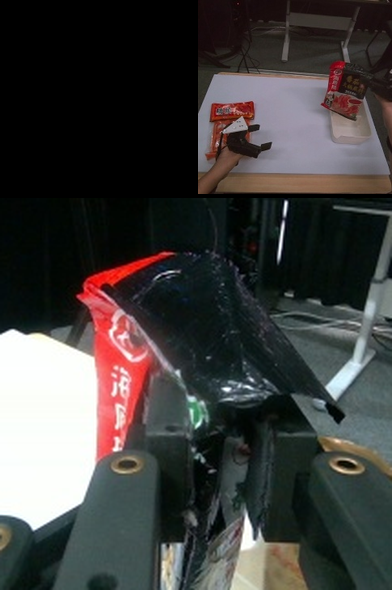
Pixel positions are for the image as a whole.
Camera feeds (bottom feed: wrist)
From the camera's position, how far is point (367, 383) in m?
1.677

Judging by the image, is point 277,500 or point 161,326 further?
point 161,326

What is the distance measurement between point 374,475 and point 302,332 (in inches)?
80.56

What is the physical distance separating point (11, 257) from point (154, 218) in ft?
1.758

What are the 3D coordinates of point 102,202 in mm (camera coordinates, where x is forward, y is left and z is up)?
(1477, 356, 732)

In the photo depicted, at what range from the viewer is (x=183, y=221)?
1439mm

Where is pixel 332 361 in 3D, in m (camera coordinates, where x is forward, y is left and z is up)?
(1.813, -0.612, 0.148)

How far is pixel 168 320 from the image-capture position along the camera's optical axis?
105mm

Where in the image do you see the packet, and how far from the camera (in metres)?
(199, 349), 0.092 metres

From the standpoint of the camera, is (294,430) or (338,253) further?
(338,253)

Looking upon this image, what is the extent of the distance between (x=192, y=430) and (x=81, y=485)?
15.56 inches

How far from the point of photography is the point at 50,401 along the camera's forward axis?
56.6cm

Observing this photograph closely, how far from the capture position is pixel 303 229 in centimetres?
207.6

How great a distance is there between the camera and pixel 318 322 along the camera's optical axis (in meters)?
2.092

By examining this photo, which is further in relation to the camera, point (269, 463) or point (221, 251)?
point (221, 251)

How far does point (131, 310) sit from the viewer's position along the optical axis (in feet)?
0.384

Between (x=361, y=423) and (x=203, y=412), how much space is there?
1.525m

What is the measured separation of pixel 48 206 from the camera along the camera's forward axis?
56.80 inches
